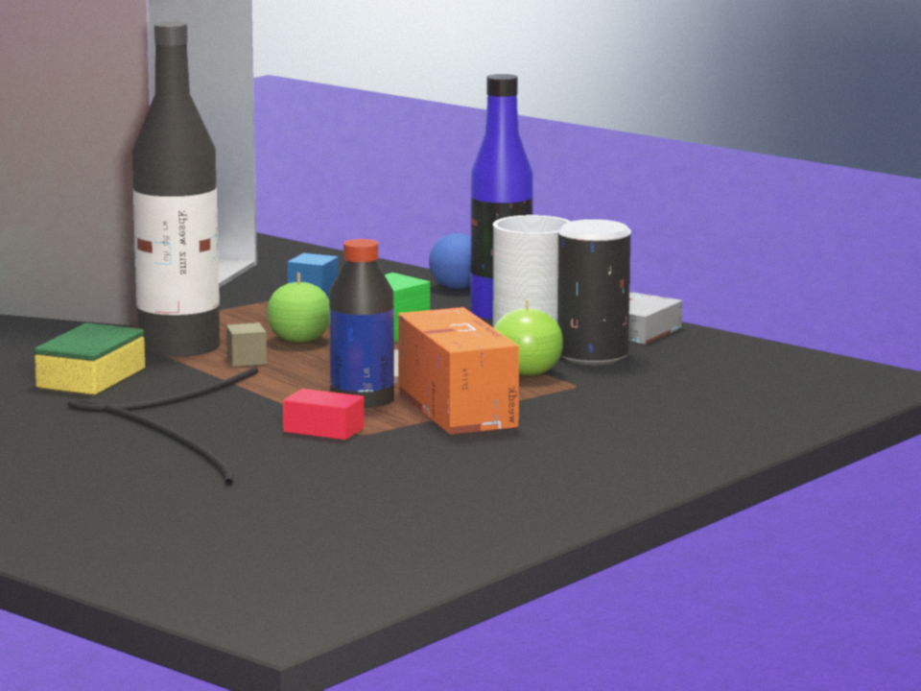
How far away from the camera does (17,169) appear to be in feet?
8.839

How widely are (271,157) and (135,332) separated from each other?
519.8 centimetres

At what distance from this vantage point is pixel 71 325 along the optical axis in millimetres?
2700

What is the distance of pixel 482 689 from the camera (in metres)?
4.093

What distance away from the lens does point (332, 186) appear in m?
7.355

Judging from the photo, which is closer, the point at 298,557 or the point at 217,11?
the point at 298,557

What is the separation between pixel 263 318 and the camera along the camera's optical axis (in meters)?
2.727

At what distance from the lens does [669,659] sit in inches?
165.52

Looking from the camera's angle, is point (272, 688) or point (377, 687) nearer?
point (272, 688)

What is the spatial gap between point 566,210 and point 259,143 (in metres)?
1.177

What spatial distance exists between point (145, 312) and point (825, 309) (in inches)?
146.69

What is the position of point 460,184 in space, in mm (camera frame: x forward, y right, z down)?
(7379, -1, -419)

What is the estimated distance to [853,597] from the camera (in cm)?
445.7

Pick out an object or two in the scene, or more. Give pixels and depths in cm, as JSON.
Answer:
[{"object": "bottle", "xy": [176, 211], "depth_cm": 255.8}]

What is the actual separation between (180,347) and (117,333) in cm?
8.0

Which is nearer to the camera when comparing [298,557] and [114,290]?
[298,557]

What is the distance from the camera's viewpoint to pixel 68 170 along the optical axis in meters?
2.678

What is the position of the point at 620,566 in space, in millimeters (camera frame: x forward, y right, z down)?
(4591, 259, 359)
